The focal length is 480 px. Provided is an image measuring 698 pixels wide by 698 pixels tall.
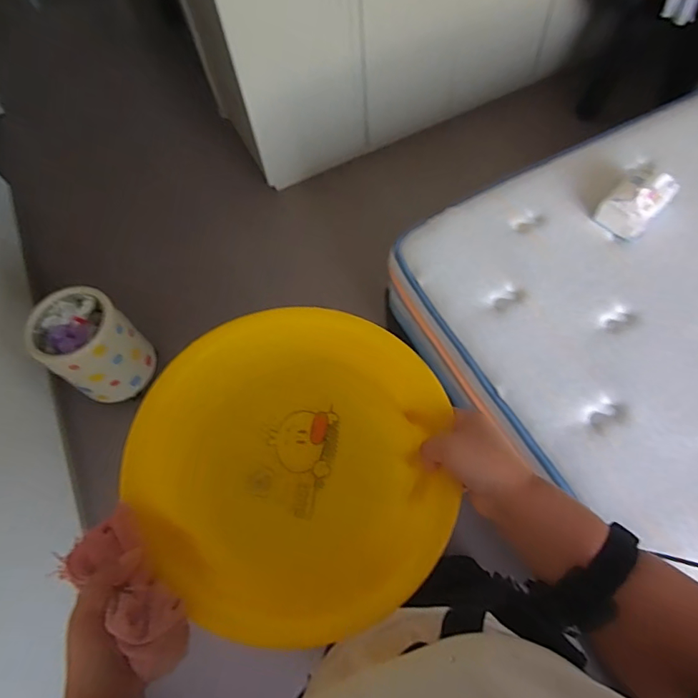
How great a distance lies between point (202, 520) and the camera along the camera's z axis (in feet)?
1.434

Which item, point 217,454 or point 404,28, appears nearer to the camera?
point 217,454

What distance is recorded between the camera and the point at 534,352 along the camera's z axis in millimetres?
907

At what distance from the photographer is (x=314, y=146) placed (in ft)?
5.750

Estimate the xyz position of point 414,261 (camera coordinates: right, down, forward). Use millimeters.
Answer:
(141, -189, 1034)

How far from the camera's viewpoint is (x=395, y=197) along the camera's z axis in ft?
8.494

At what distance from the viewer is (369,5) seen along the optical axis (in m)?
1.494

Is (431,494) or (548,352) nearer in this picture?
(431,494)

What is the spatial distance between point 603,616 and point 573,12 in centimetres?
221.3

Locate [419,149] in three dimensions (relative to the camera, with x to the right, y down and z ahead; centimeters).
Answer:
(35.5, -100.4, 242.1)

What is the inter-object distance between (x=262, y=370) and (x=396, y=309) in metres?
0.725

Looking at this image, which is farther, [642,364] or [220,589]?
[642,364]

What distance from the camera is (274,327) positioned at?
48.8 centimetres

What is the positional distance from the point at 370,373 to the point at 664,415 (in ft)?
2.019

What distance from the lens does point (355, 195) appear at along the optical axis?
102.86 inches

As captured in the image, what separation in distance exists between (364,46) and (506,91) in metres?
0.821

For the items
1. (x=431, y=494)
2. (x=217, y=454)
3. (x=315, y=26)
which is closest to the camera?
(x=431, y=494)

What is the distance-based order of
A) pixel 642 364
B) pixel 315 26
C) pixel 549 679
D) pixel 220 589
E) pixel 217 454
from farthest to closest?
pixel 315 26
pixel 642 364
pixel 217 454
pixel 220 589
pixel 549 679

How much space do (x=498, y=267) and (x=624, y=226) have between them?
0.269 meters

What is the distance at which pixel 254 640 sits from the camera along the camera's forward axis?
35.8cm

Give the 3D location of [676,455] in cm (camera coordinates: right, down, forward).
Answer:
(52.3, 17.1, 76.8)

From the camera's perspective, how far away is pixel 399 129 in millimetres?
1903

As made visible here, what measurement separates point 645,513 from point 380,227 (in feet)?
7.047
